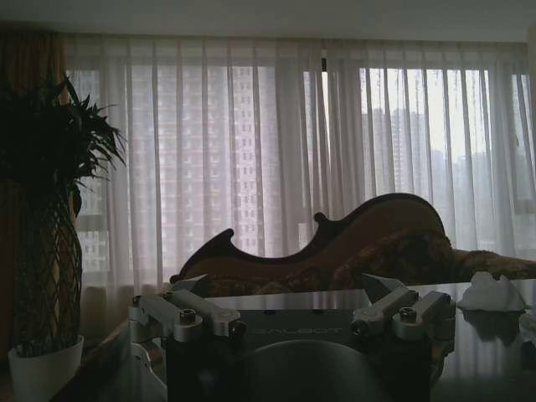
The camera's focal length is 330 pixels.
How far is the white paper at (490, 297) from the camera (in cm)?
56.6
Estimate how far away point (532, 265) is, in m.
1.363
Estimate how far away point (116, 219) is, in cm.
243.1
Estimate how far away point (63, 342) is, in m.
1.734
